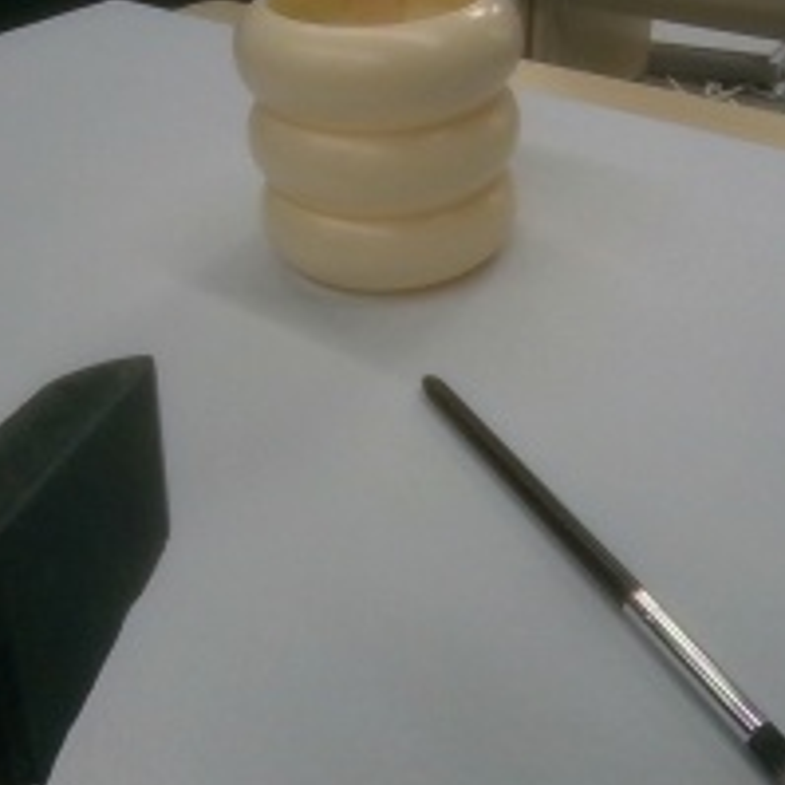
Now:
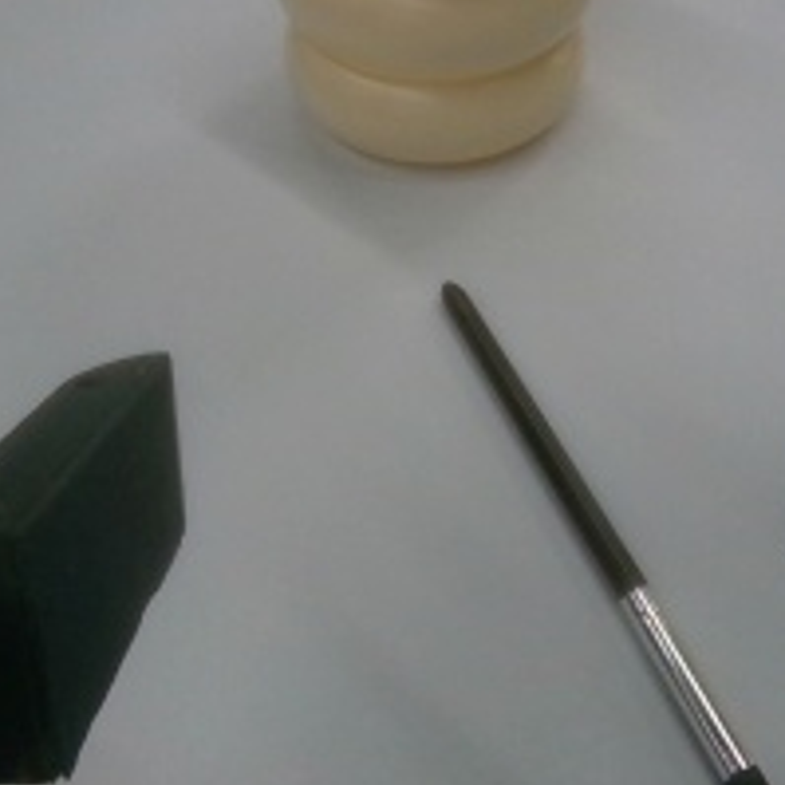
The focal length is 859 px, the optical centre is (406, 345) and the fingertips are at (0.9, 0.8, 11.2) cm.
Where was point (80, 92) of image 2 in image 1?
[74, 262]
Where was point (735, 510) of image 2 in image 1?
[728, 527]
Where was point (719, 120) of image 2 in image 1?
[641, 239]
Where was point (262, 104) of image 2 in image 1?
[241, 259]
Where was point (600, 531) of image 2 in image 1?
[596, 555]
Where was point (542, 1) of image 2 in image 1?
[474, 146]
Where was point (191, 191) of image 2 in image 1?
[183, 328]
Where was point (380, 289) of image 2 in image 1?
[363, 390]
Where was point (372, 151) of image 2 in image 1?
[344, 285]
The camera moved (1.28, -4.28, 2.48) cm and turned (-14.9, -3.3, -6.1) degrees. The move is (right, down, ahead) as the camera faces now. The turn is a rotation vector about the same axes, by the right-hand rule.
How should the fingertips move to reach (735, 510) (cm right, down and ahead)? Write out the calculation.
Match in image 1: (728, 527)
Lens distortion: small
Without the rotation = (728, 527) rotated by (14.9, 3.3, 6.1) degrees = (767, 338)
Shift in y = 338 - 510 = -172 px
Pixels from centre = 338 - 345 = -7 px
Depth = (focal length · move down - pixels from centre · move ahead) / shift = (859 · (-4.28) - (-7) · 2.48) / (-172) = (-3676.52 - (-17.36)) / (-172) = -3659.16 / (-172) = 21.3 cm
Right of the camera = (x - centre x) · depth / focal length = (735 - 406) · 21.3 / 859 = 8.2 cm
Down from the camera = (y - centre y) · depth / focal length = (510 - 345) · 21.3 / 859 = 4.1 cm
Offset = (right, down, depth) - fingertips = (8.2, 4.1, 21.3) - (0.9, 0.8, 11.2) = (7.3, 3.3, 10.1) cm
Would the fingertips close on that exact spot? no
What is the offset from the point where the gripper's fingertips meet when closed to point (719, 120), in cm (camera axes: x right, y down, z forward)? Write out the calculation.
Match in image 1: (641, 239)
Lens distortion: small
Without the rotation = (641, 239) rotated by (14.9, 3.3, 6.1) degrees = (736, 27)
Shift in y = 27 - 120 = -93 px
Pixels from centre = 27 - 345 = -318 px
Depth = (focal length · move down - pixels from centre · move ahead) / shift = (859 · (-4.28) - (-318) · 2.48) / (-93) = (-3676.52 - (-788.64)) / (-93) = -2887.88 / (-93) = 31.1 cm
Right of the camera = (x - centre x) · depth / focal length = (719 - 406) · 31.1 / 859 = 11.3 cm
Down from the camera = (y - centre y) · depth / focal length = (120 - 345) · 31.1 / 859 = -8.1 cm
Offset = (right, down, depth) - fingertips = (11.3, -8.1, 31.1) - (0.9, 0.8, 11.2) = (10.4, -8.9, 19.9) cm
Would the fingertips close on that exact spot? no
